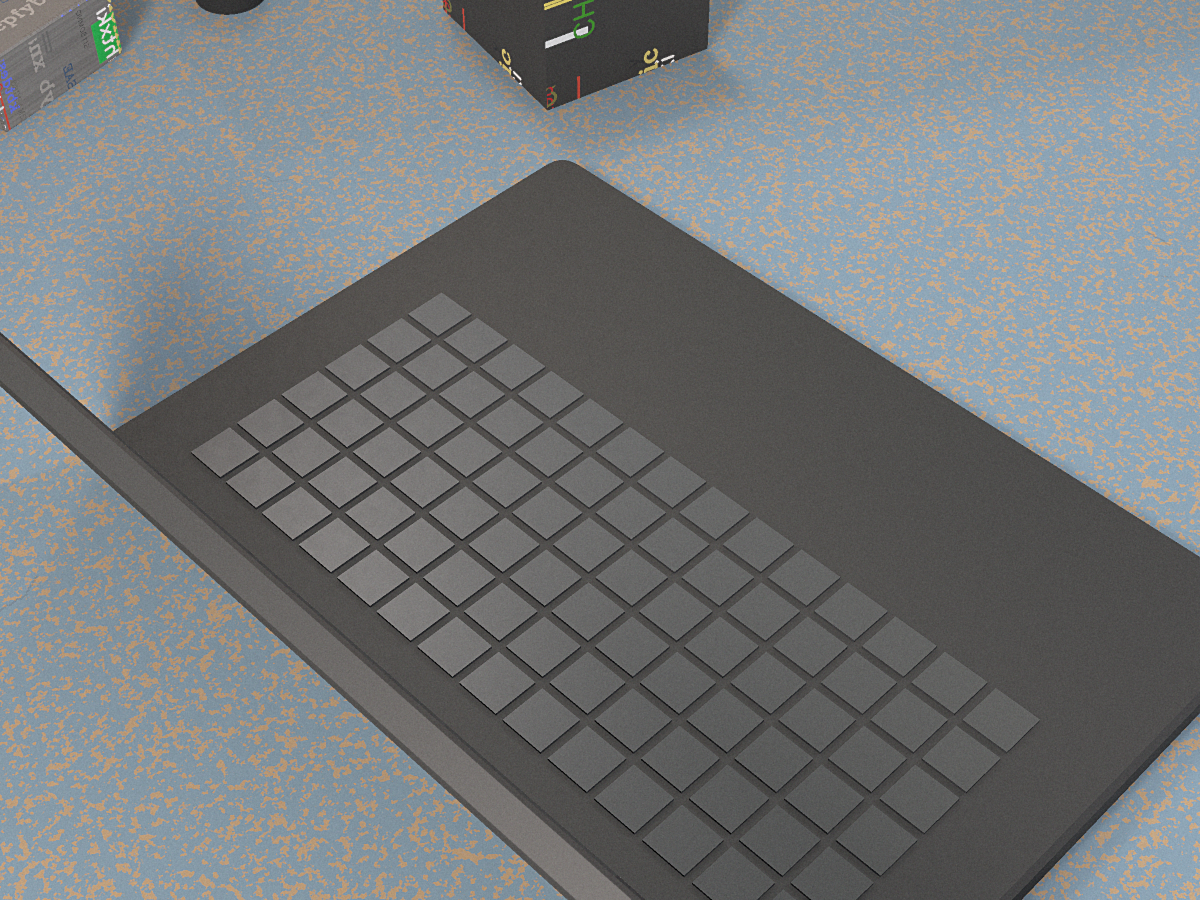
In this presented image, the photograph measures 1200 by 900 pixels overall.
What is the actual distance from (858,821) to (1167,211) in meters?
0.317

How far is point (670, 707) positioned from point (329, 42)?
381 mm

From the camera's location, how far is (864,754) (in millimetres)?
544

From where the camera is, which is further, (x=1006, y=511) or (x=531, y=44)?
(x=531, y=44)

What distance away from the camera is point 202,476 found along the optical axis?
0.621 meters

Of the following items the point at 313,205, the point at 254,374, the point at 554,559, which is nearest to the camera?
the point at 554,559

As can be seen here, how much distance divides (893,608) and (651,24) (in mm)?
304

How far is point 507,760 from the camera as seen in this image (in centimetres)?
54.4

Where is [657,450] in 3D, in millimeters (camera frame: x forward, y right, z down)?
(626, 19, 0)

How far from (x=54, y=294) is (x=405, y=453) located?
16.7 cm

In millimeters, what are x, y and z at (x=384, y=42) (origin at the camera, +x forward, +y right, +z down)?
(809, -92, -174)

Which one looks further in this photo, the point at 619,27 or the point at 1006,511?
the point at 619,27

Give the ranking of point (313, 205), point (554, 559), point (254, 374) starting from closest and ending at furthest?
point (554, 559) < point (254, 374) < point (313, 205)

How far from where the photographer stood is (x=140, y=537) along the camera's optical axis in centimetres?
61.8

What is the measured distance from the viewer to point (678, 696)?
558 millimetres

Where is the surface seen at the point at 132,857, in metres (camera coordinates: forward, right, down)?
(0.537, -0.133, 0.116)

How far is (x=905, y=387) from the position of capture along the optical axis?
64.8 cm

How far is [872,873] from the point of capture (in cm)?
51.9

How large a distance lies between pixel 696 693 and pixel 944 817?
8.0cm

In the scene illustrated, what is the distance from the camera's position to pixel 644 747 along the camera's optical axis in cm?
54.7

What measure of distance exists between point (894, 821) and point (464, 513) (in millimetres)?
170

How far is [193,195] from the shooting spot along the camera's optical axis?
739 millimetres
